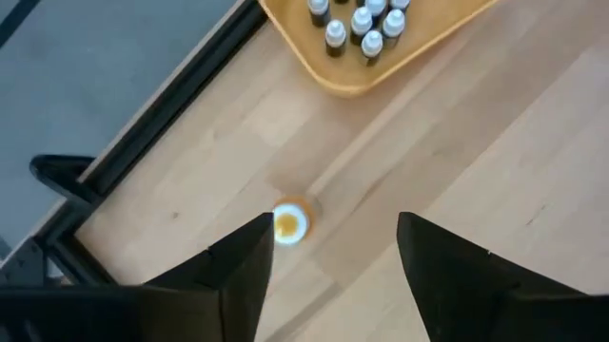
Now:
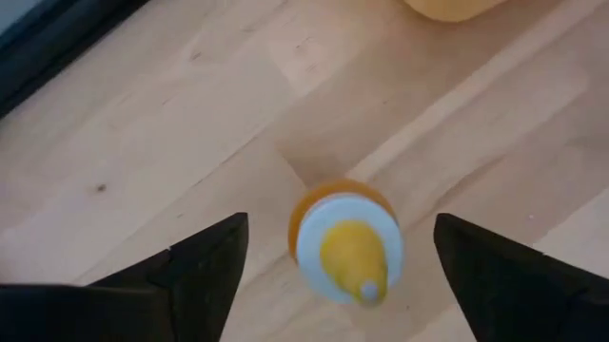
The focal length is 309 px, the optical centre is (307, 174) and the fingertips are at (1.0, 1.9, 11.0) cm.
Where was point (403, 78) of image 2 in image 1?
[331, 132]
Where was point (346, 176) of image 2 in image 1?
[307, 192]
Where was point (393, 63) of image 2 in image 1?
[324, 124]
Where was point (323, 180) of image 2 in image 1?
[294, 196]
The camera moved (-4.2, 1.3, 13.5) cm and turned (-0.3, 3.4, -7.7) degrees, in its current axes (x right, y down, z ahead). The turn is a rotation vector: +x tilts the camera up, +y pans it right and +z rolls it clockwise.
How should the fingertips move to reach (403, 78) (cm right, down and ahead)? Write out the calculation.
Same point in image 1: (331, 132)
Lens distortion: small
Corrected for the turn = (331, 132) rotated by (0.3, -3.4, 7.7) degrees = (318, 133)
Disparity in x = 318 - 403 = -85 px
Pixels from centre = 318 - 307 = 11 px
Depth = (focal length * move right - pixels from centre * move ahead) / disparity = (309 * (-4.2) - 11 * 13.5) / (-85) = (-1297.8 - 148.5) / (-85) = -1446.3 / (-85) = 17.0 cm
Right of the camera = (x - centre x) * depth / focal length = (403 - 307) * 17.0 / 309 = 5.3 cm
Down from the camera = (y - centre y) * depth / focal length = (78 - 174) * 17.0 / 309 = -5.3 cm
From the fingertips = (right, down, depth) - fingertips = (5.3, -5.3, 17.0) - (1.0, 1.9, 11.0) = (4.3, -7.2, 6.0) cm
Would the fingertips close on that exact spot? no
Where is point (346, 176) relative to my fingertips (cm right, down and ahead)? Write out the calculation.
Same point in image 1: (307, 192)
Lens distortion: small
Corrected for the turn = (307, 192) rotated by (0.3, -3.4, 7.7) degrees = (286, 189)
Disparity in x = 286 - 346 = -60 px
Pixels from centre = 286 - 307 = -21 px
Depth = (focal length * move right - pixels from centre * move ahead) / disparity = (309 * (-4.2) - (-21) * 13.5) / (-60) = (-1297.8 - (-283.5)) / (-60) = -1014.3 / (-60) = 16.9 cm
Right of the camera = (x - centre x) * depth / focal length = (346 - 307) * 16.9 / 309 = 2.1 cm
Down from the camera = (y - centre y) * depth / focal length = (176 - 174) * 16.9 / 309 = 0.1 cm
From the fingertips = (right, down, depth) - fingertips = (2.1, 0.1, 16.9) - (1.0, 1.9, 11.0) = (1.1, -1.8, 5.9) cm
Would the fingertips close on that exact spot? no
